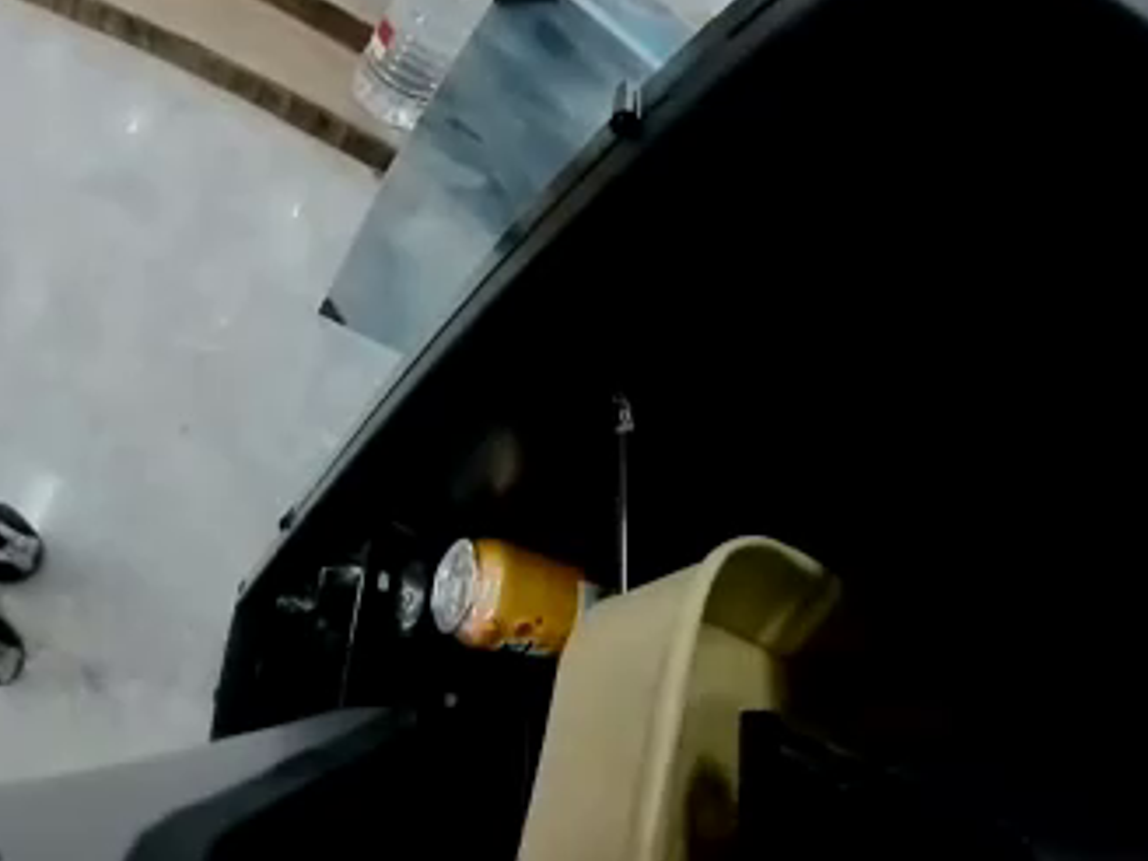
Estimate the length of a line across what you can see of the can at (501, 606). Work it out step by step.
Real size ≈ 5.8 cm
Opposite edges: (491, 648), (517, 546)
Apparent size = √((517 − 491)² + (648 − 546)²) = 105 px
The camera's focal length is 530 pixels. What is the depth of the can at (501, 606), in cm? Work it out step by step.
Depth = focal length × real size / apparent size = 530 × 5.8 / 105 = 29.3 cm
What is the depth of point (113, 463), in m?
0.71
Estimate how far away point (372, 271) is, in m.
0.93
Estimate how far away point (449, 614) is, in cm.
28.5
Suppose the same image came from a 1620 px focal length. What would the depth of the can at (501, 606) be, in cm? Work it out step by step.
Depth = focal length × real size / apparent size = 1620 × 5.8 / 105 = 89.5 cm
